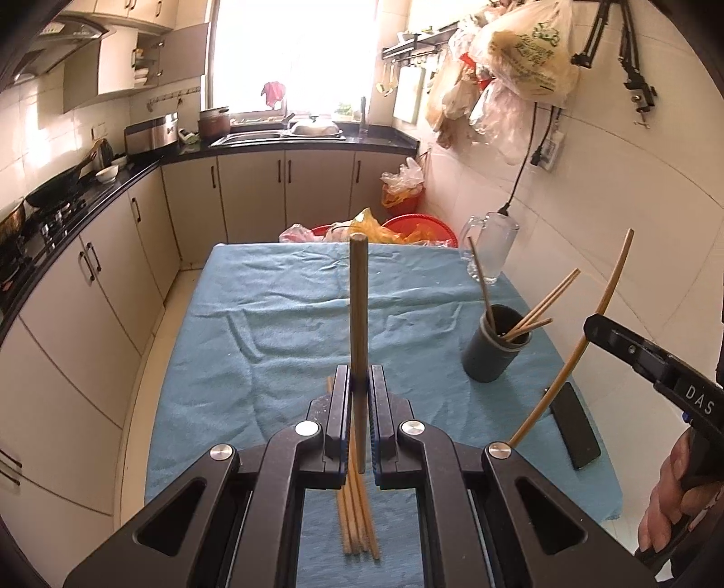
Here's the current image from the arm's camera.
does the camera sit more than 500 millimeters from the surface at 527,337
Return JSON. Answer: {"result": false}
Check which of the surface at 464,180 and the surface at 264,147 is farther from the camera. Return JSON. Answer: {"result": "surface at 264,147"}
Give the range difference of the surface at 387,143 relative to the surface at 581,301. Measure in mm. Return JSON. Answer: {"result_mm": 869}
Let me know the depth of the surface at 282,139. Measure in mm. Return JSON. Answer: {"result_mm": 1277}
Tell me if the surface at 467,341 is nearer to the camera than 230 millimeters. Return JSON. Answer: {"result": false}
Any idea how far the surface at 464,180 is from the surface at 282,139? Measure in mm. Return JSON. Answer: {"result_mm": 969}
